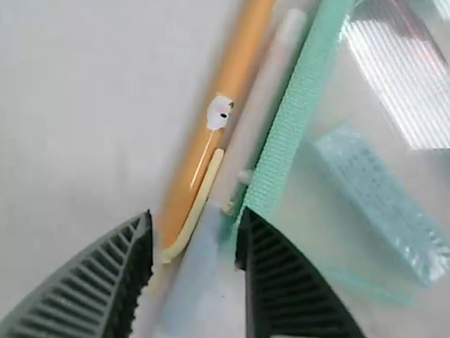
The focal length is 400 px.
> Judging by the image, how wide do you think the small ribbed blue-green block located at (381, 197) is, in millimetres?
18 mm
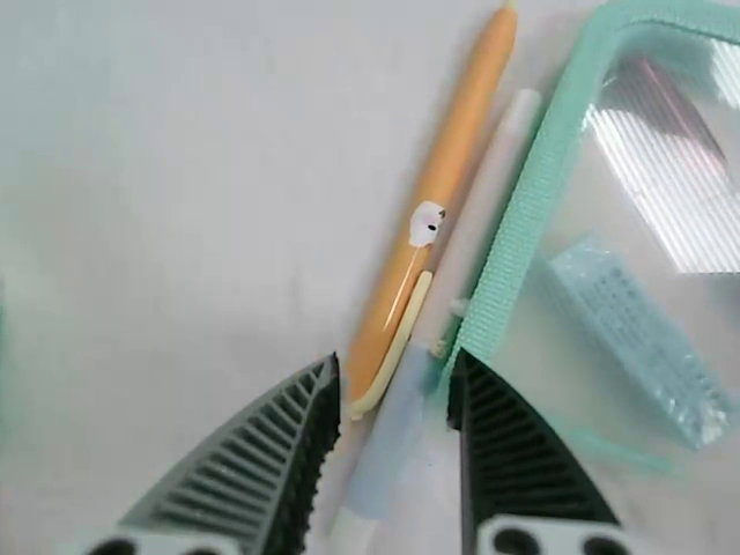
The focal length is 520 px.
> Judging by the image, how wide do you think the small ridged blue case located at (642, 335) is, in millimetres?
19 mm
